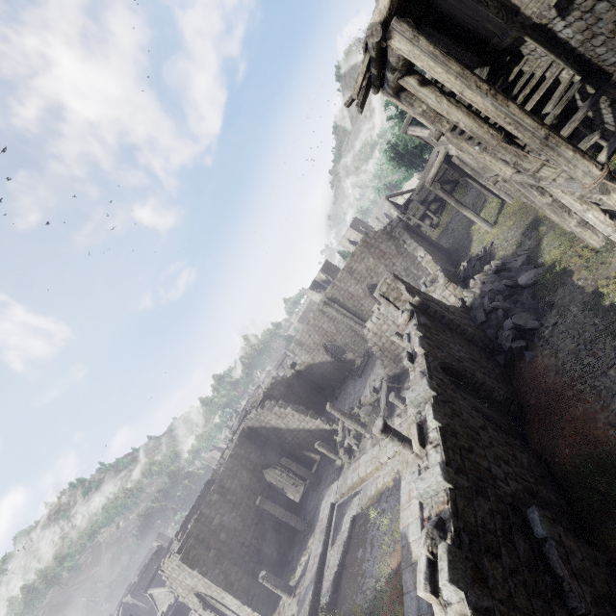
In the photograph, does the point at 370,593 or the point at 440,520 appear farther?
the point at 370,593

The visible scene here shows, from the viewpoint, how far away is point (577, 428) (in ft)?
26.3

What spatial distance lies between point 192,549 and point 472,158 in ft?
83.4

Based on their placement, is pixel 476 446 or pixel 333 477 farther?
pixel 333 477

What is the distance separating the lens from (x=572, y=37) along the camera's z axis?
6613 millimetres

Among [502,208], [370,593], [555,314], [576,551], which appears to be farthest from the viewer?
[502,208]

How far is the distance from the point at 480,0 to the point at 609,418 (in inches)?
409

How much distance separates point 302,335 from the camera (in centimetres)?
3294

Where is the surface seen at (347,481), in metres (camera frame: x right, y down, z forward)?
(2.40, 10.44, 18.50)

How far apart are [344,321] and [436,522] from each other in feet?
84.5

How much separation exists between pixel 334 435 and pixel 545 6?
23.6 meters

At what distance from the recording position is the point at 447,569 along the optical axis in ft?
14.5

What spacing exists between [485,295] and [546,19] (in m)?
10.8

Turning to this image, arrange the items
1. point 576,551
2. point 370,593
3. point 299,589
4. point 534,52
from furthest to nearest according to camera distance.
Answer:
point 299,589 → point 370,593 → point 534,52 → point 576,551

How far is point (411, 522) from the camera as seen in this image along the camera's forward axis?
1181cm

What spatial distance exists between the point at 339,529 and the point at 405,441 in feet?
35.8

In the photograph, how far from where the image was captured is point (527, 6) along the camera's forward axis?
6512 millimetres

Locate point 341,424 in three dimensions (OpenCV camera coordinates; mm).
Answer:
(2508, 8834, 23266)

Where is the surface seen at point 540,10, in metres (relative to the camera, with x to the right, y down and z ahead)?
(4.47, -5.72, 5.92)

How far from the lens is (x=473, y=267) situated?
1909 centimetres

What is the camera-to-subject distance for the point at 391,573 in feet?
39.2

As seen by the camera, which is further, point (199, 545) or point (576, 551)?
point (199, 545)

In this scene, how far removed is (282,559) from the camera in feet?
69.0
